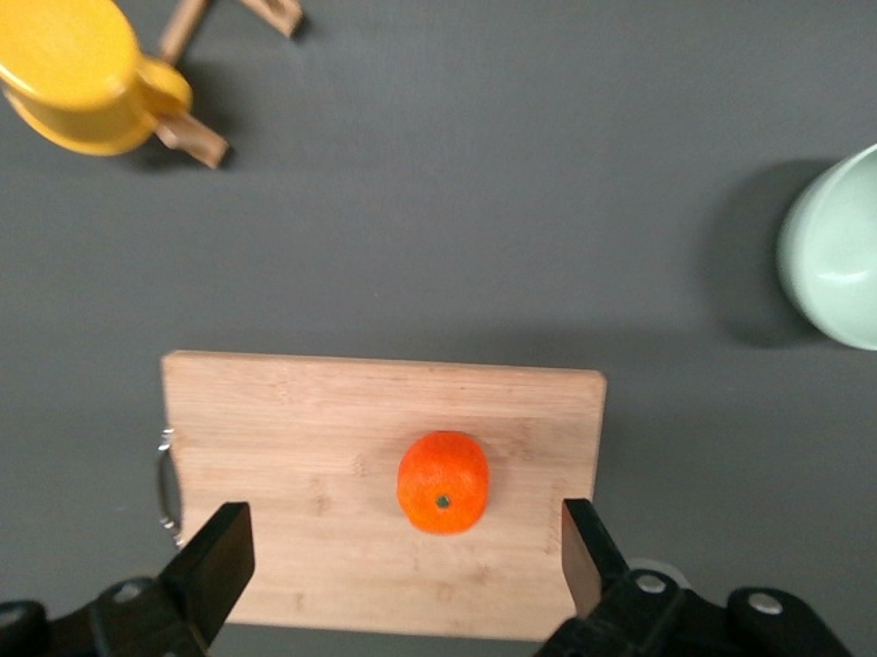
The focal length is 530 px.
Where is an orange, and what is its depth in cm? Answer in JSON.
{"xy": [444, 482], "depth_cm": 35.7}
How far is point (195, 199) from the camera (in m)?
0.380
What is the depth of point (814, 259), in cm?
36.8
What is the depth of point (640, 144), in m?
0.363
